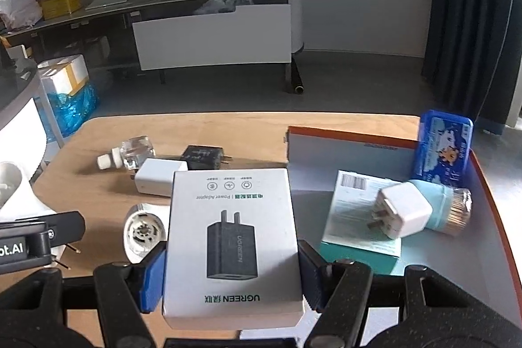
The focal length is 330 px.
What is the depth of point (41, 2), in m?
1.271
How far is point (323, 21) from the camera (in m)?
1.449
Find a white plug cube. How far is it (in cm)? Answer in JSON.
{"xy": [402, 210], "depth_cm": 23.7}
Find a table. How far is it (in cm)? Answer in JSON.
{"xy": [95, 195], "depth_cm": 37.6}
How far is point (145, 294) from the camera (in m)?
0.096
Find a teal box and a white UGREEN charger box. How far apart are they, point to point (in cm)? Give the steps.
Teal box: at (360, 219), depth ≈ 26.8 cm
White UGREEN charger box: at (233, 239), depth ≈ 12.3 cm
Difference in the image plane ≈ 11.0 cm
Depth difference = 26.8 - 12.3 = 14.5 cm
Distance = sqrt(difference in the image plane^2 + depth difference^2) = sqrt(11.0^2 + 14.5^2) = 18.2 cm
